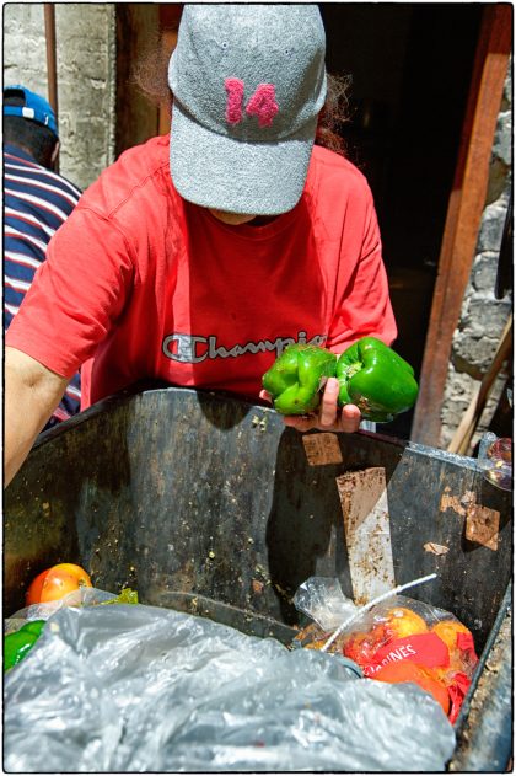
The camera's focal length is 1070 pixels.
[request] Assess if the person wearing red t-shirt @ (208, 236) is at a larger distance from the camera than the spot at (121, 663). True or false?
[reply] True.
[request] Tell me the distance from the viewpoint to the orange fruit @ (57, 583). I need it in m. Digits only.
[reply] 1.152
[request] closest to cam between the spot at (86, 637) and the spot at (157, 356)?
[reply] spot at (86, 637)
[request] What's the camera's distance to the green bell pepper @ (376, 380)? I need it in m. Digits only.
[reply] 1.187
